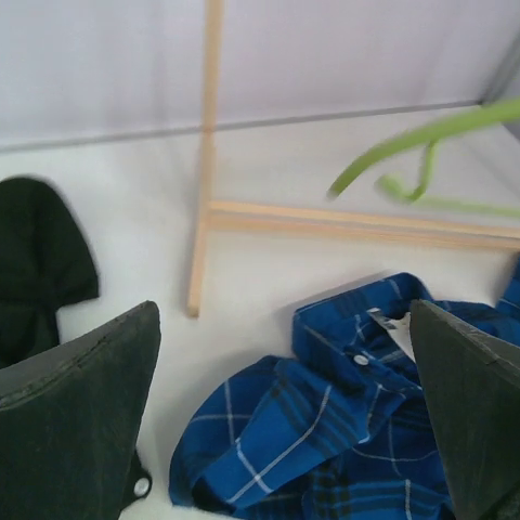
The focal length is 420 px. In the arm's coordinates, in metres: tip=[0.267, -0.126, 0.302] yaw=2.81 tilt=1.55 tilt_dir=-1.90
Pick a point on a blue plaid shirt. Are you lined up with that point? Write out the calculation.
Blue plaid shirt: pixel (322, 433)
Where the gripper would land if lowered straight down: (237, 457)
Gap right in the picture ≈ 0.063 m
Gap up in the picture ≈ 0.019 m
Picture right, in the arm's axes = (cos(yaw), sin(yaw)) = (cos(2.81), sin(2.81)) = (-0.946, 0.326)
Picture up, in the arm's axes = (-sin(yaw), cos(yaw)) = (-0.326, -0.946)
Move = gap right * picture right + gap up * picture up = 0.063 * (-0.946, 0.326) + 0.019 * (-0.326, -0.946) = (-0.066, 0.003) m
Goal = tip + move = (0.267, -0.126) + (-0.066, 0.003) = (0.201, -0.123) m
Length of the move = sqrt((-0.066)^2 + 0.003^2) = 0.066 m
Lined up (within 0.02 m)? 0.066 >= 0.02, so no
